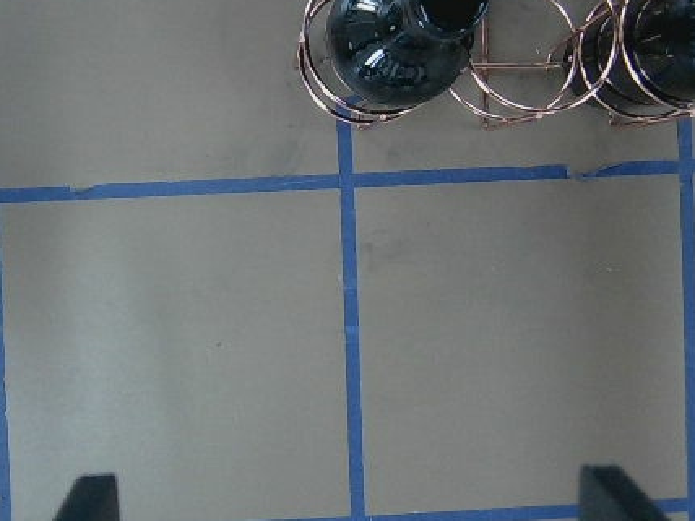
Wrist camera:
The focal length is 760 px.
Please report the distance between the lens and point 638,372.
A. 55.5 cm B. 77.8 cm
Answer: A
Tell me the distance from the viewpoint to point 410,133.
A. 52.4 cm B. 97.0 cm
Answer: A
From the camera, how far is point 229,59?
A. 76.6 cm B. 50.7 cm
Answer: B
